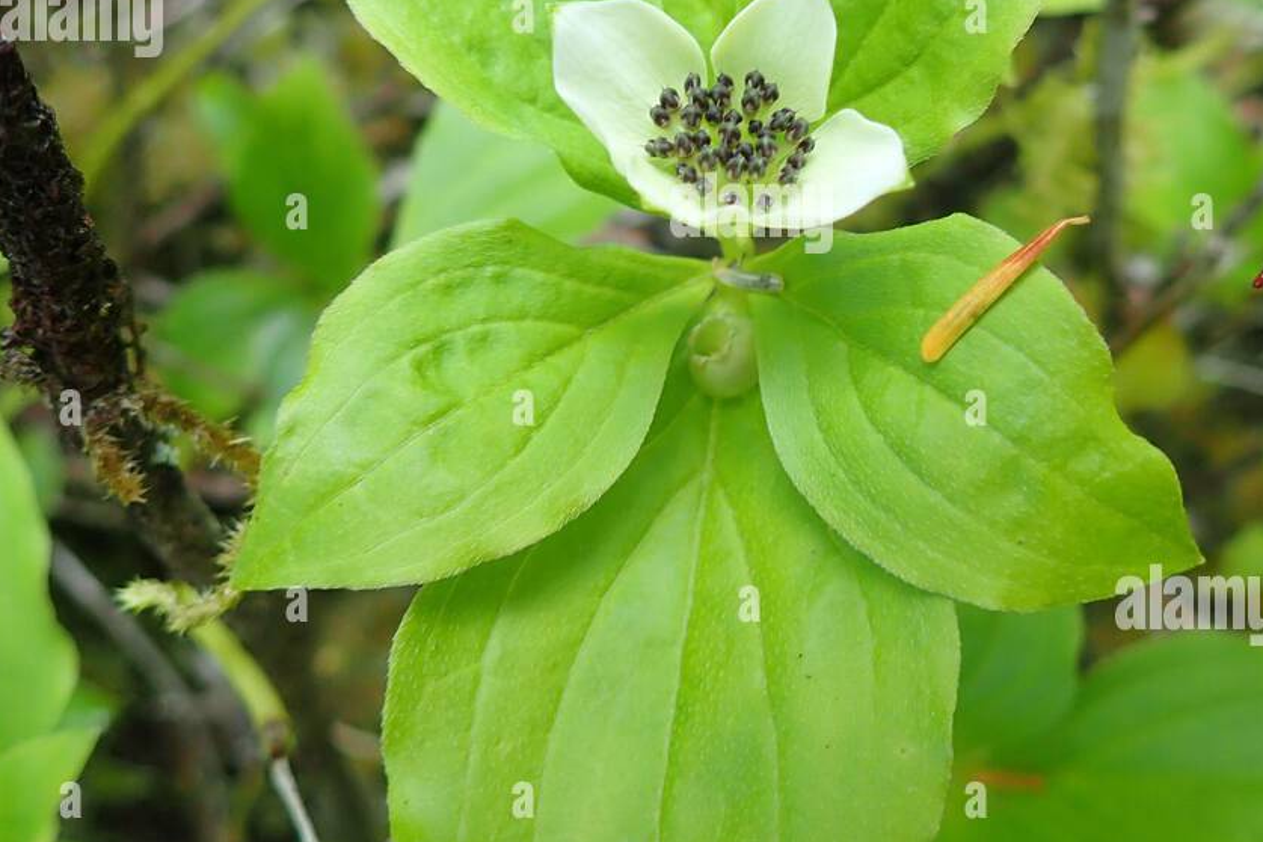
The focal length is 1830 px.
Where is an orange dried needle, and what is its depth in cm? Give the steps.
Position in the image: (989, 291)
Edge pixels: (922, 353), (1090, 218)
Size in the image = √((1090 - 922)² + (353 - 218)²) = 216 px
Actual size ≈ 1.3 cm
Distance from the camera = focal length × actual size / size in the image = 1830 × 1.3 / 216 = 11.0 cm
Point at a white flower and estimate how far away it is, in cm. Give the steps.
Position in the image: (726, 113)
Edge pixels: (554, 47), (907, 180)
Size in the image = √((907 - 554)² + (180 - 47)²) = 377 px
Actual size ≈ 2.4 cm
Distance from the camera = focal length × actual size / size in the image = 1830 × 2.4 / 377 = 11.6 cm
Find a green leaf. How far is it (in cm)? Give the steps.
Position in the image: (672, 722)
Edge pixels: (393, 824), (949, 616)
Size in the image = √((949 - 393)² + (824 - 616)²) = 594 px
Actual size ≈ 3.7 cm
Distance from the camera = focal length × actual size / size in the image = 1830 × 3.7 / 594 = 11.4 cm
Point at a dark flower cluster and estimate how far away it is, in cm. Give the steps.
Position in the image: (729, 135)
Edge pixels: (651, 119), (811, 145)
Size in the image = √((811 - 651)² + (145 - 119)²) = 162 px
Actual size ≈ 1.1 cm
Distance from the camera = focal length × actual size / size in the image = 1830 × 1.1 / 162 = 12.4 cm
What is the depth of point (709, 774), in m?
0.11
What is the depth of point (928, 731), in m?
0.11
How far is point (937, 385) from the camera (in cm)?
11.4
